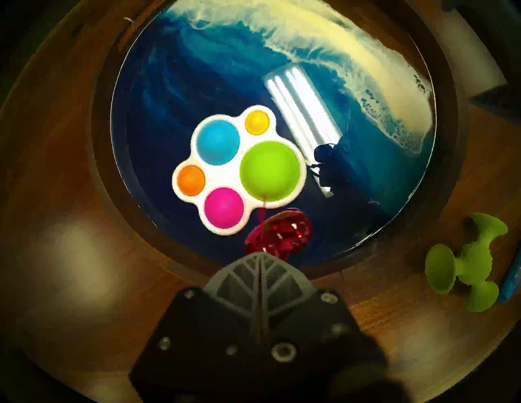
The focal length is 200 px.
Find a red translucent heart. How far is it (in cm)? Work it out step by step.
Location: (286, 231)
Endpoints: (267, 219), (289, 255)
Apparent span = sqrt((289 - 267)**2 + (255 - 219)**2) = 42 px
Actual span ~ 3.4 cm
Depth = focal length * actual span / apparent span = 200 * 3.4 / 42 = 16.2 cm
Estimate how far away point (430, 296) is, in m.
0.194
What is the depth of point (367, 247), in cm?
17.9
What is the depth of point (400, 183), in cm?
18.8
